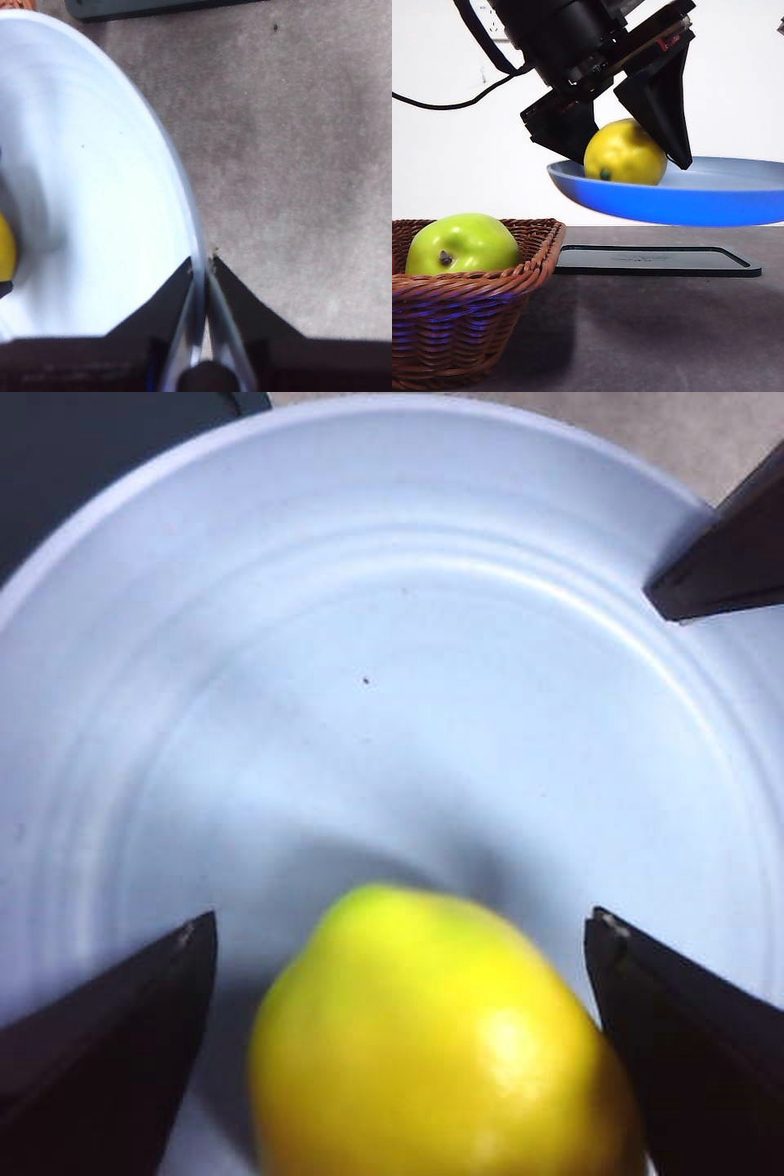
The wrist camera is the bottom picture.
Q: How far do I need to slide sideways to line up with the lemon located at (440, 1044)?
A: For the lemon located at (440, 1044): 5mm to the right.
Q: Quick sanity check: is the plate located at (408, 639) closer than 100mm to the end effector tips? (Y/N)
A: Y.
